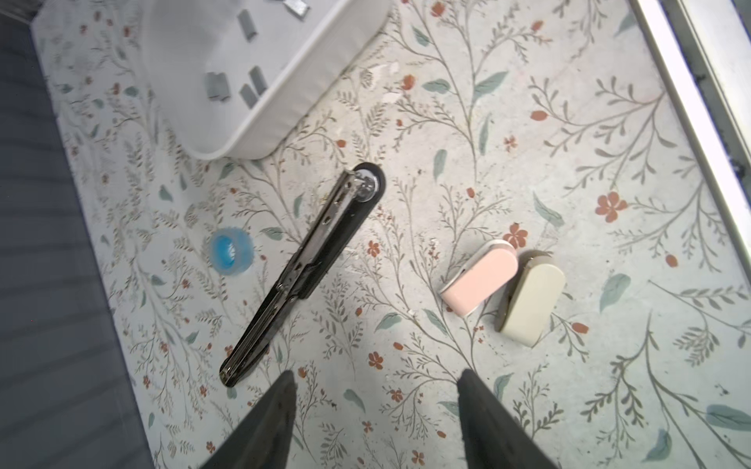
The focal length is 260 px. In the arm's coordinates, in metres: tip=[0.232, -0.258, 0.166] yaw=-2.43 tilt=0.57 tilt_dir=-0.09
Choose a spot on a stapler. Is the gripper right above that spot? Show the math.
Stapler: pixel (309, 268)
Going straight down, the gripper lands at: (439, 291)
Gap right in the picture ≈ -0.122 m
Gap up in the picture ≈ 0.010 m
Picture right, in the arm's axes = (cos(yaw), sin(yaw)) = (cos(-2.43), sin(-2.43)) = (-0.757, -0.653)
Picture up, in the arm's axes = (-sin(yaw), cos(yaw)) = (0.653, -0.757)
Move = gap right * picture right + gap up * picture up = -0.122 * (-0.757, -0.653) + 0.010 * (0.653, -0.757) = (0.099, 0.072) m
Target = tip + move = (0.232, -0.258) + (0.099, 0.072) = (0.331, -0.186) m
Distance to move = sqrt(0.099^2 + 0.072^2) = 0.122 m
Lined up (within 0.02 m)? 0.122 >= 0.02, so no
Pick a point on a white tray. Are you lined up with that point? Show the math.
White tray: pixel (284, 93)
Going straight down, the gripper lands at: (439, 291)
Gap right in the picture ≈ -0.123 m
Gap up in the picture ≈ 0.153 m
Picture right, in the arm's axes = (cos(yaw), sin(yaw)) = (cos(-2.43), sin(-2.43)) = (-0.757, -0.653)
Picture up, in the arm's axes = (-sin(yaw), cos(yaw)) = (0.653, -0.757)
Move = gap right * picture right + gap up * picture up = -0.123 * (-0.757, -0.653) + 0.153 * (0.653, -0.757) = (0.193, -0.036) m
Target = tip + move = (0.232, -0.258) + (0.193, -0.036) = (0.425, -0.294) m
Distance to move = sqrt(0.193^2 + (-0.036)^2) = 0.196 m
Lined up (within 0.02 m)? 0.196 >= 0.02, so no
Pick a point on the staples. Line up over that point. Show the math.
Staples: pixel (217, 85)
Going straight down, the gripper lands at: (439, 291)
Gap right in the picture ≈ -0.254 m
Gap up in the picture ≈ 0.198 m
Picture right, in the arm's axes = (cos(yaw), sin(yaw)) = (cos(-2.43), sin(-2.43)) = (-0.757, -0.653)
Picture up, in the arm's axes = (-sin(yaw), cos(yaw)) = (0.653, -0.757)
Move = gap right * picture right + gap up * picture up = -0.254 * (-0.757, -0.653) + 0.198 * (0.653, -0.757) = (0.322, 0.016) m
Target = tip + move = (0.232, -0.258) + (0.322, 0.016) = (0.554, -0.242) m
Distance to move = sqrt(0.322^2 + 0.016^2) = 0.322 m
Lined up to begin with (within 0.02 m)? 0.322 >= 0.02, so no
